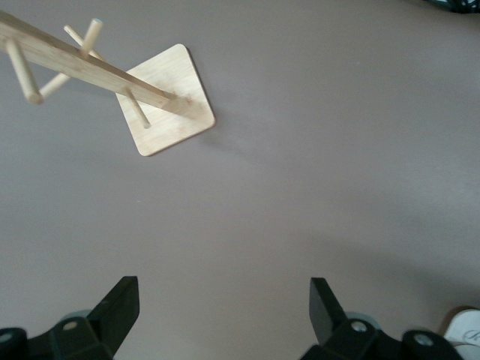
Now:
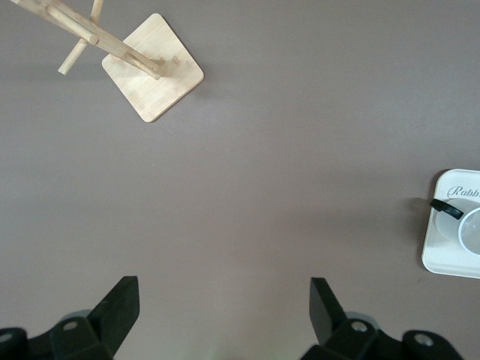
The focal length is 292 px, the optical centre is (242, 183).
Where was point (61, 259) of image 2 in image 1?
[21, 271]
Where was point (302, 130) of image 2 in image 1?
[308, 211]
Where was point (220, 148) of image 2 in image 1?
[213, 204]
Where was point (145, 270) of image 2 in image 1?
hidden
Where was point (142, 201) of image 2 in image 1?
[117, 236]
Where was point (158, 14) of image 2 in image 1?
[183, 46]
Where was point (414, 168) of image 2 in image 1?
[429, 290]
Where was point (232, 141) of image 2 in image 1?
[227, 200]
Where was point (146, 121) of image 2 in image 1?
[142, 154]
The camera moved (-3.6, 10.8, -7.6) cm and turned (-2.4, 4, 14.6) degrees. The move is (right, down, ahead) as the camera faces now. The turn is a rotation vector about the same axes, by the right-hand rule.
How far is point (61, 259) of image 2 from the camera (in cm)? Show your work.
Match in image 1: (21, 271)
Lens distortion: small
Corrected for the turn = (21, 271) rotated by (2.4, -4, -14.6) degrees = (21, 320)
Shift in y = 320 - 259 = 61 px
Pixels from centre = 320 - 183 = 137 px
Depth = (focal length * move down - pixels from centre * move ahead) / shift = (292 * 10.8 - 137 * (-7.6)) / 61 = (3153.6 - (-1041.2)) / 61 = 4194.8 / 61 = 68.8 cm
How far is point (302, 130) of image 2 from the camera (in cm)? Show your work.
Match in image 1: (308, 211)
Lens distortion: small
Corrected for the turn = (308, 211) rotated by (2.4, -4, -14.6) degrees = (290, 184)
Shift in y = 184 - 130 = 54 px
Pixels from centre = 184 - 183 = 1 px
Depth = (focal length * move down - pixels from centre * move ahead) / shift = (292 * 10.8 - 1 * (-7.6)) / 54 = (3153.6 - (-7.6)) / 54 = 3161.2 / 54 = 58.5 cm
